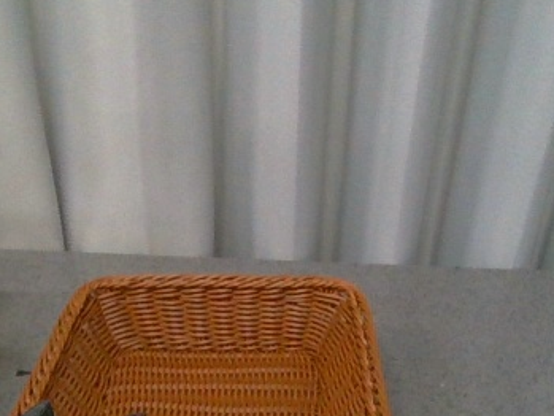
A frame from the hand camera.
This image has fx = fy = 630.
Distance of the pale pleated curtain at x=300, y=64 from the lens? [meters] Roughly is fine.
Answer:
It's about 0.63 meters away.
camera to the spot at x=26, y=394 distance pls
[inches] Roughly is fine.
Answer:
It's roughly 16 inches from the lens.
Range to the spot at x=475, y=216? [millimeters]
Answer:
Its depth is about 712 millimeters.
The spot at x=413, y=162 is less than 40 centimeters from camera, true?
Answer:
no
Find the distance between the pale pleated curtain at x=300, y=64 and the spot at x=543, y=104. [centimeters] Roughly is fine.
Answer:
Somewhere around 24 centimeters.
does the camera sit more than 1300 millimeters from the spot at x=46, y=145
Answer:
no
